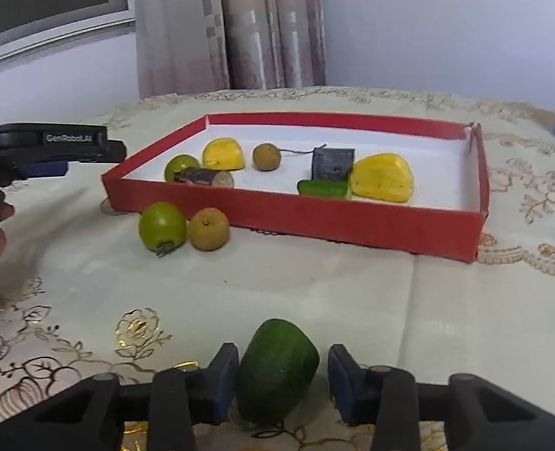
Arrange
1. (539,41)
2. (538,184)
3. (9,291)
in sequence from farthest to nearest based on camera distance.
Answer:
(539,41) > (538,184) > (9,291)

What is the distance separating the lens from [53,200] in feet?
1.249

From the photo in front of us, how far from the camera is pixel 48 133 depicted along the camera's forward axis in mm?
200

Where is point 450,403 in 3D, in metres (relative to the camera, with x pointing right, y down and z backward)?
(0.041, 0.041, -0.076)

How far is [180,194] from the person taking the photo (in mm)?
284

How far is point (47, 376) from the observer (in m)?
0.164

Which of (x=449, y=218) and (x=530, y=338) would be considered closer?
(x=530, y=338)

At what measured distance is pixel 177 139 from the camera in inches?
16.48

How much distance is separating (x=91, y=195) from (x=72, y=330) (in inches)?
8.54

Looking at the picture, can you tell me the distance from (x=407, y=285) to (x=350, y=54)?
1281 millimetres

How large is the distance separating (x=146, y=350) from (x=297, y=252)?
0.375 feet

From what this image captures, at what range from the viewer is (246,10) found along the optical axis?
0.947 metres

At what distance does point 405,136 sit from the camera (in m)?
0.374

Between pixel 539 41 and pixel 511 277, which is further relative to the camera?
pixel 539 41

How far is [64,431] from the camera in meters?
0.056

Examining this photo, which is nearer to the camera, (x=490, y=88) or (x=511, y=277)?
(x=511, y=277)

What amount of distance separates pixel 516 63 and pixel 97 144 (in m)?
1.137

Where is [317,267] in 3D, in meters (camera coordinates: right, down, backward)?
(0.024, 0.025, -0.232)

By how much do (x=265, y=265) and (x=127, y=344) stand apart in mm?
98

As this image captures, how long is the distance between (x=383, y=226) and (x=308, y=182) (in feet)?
0.200

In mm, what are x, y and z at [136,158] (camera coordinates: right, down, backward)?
(-142, -70, -363)

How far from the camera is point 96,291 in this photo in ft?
0.747

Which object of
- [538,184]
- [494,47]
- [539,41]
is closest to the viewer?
[538,184]
